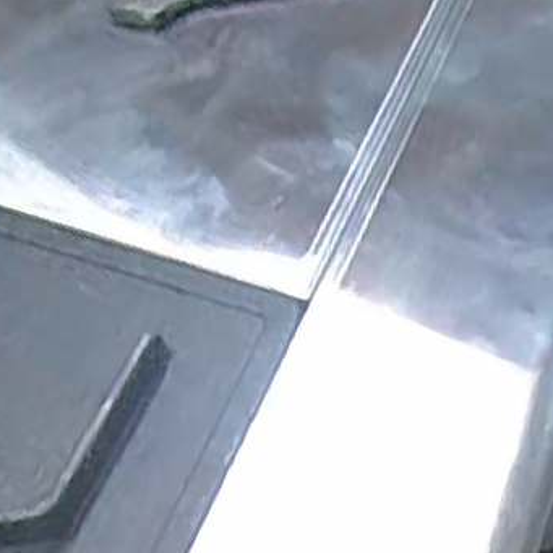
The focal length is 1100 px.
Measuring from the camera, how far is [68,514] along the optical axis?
0.808 ft

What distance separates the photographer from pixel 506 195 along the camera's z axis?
310 mm

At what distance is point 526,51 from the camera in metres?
0.34

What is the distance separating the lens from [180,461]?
0.26 meters

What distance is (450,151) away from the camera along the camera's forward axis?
321mm

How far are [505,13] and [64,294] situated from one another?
16.8 centimetres

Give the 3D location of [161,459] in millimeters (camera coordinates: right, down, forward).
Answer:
(-27, 43, 257)

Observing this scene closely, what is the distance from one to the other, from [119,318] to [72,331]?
0.01 metres

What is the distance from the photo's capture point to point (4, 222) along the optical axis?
0.31m

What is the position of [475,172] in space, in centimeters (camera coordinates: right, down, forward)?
(5.7, -3.0, 31.5)

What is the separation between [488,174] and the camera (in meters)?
0.31

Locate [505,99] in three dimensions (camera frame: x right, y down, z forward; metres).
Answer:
(0.068, -0.053, 0.328)

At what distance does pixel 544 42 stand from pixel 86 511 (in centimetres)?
20.1

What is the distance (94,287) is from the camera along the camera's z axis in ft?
0.96

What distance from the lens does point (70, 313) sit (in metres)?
0.29
